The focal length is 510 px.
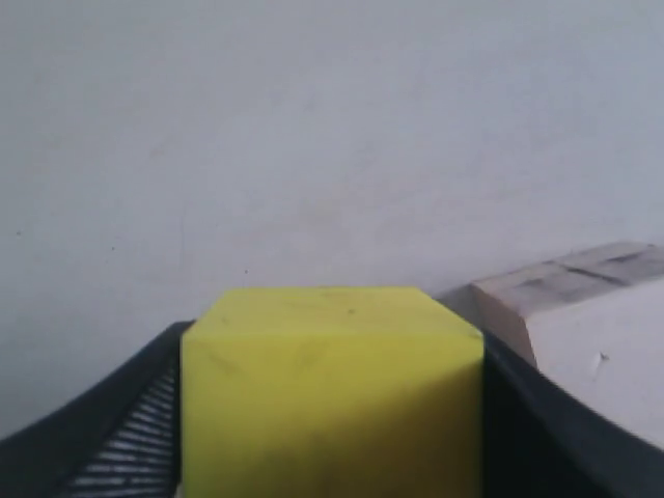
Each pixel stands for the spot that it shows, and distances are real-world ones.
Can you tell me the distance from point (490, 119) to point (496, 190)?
3.6 cm

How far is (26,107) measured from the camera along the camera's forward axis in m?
0.266

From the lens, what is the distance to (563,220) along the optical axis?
10.25 inches

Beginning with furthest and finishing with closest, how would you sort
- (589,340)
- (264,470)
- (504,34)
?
1. (504,34)
2. (589,340)
3. (264,470)

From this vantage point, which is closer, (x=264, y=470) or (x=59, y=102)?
(x=264, y=470)

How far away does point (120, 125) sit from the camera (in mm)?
265

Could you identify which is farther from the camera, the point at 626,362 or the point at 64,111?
the point at 64,111

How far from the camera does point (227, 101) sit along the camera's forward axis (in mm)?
262

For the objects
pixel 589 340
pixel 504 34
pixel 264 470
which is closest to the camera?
pixel 264 470

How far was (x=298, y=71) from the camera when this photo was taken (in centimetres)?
26.0

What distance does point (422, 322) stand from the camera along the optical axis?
113 millimetres

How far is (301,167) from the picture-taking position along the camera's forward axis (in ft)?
0.863

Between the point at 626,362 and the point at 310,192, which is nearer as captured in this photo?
the point at 626,362

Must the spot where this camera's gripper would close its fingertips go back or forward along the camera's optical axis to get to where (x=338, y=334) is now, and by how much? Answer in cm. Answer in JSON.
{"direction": "back", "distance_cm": 1.9}

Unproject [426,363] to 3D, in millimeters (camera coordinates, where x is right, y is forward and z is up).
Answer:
(19, 101, -27)

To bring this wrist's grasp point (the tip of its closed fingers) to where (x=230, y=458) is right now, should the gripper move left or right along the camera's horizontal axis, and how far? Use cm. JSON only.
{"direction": "left", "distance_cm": 2.1}

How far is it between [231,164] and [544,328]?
165 millimetres

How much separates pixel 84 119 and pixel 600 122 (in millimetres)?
261

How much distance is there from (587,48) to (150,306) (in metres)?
0.257

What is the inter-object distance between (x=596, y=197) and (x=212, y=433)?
0.757 feet

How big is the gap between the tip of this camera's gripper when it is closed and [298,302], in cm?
2.1

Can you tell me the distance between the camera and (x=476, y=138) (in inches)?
10.20

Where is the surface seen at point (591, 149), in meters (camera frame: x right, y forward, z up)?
(0.131, 0.258, 0.038)

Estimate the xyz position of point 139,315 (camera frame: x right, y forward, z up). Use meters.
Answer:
(-0.100, 0.271, -0.047)

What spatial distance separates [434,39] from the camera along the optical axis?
0.257 meters

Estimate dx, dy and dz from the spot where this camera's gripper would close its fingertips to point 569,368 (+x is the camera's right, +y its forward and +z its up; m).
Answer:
(0.084, 0.065, -0.019)

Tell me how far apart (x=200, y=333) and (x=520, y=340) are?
0.465ft
